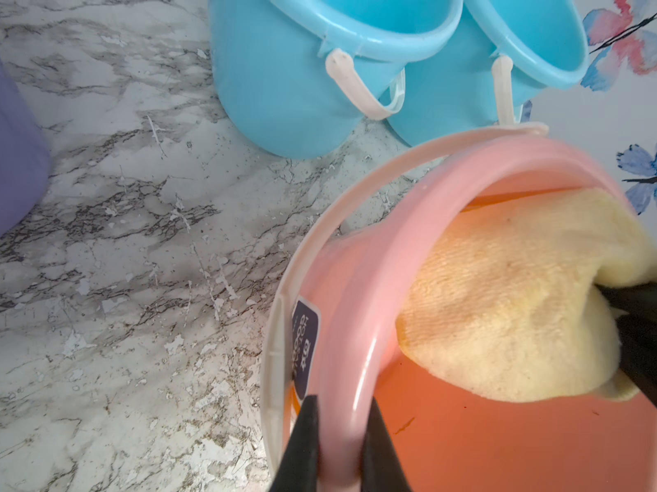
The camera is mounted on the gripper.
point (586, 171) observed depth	11.7 cm.
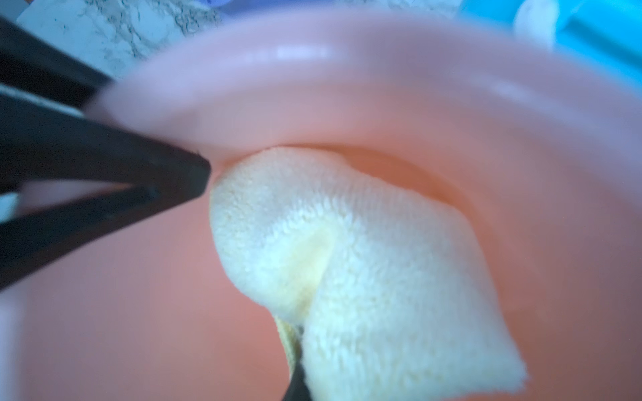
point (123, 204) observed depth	6.4 cm.
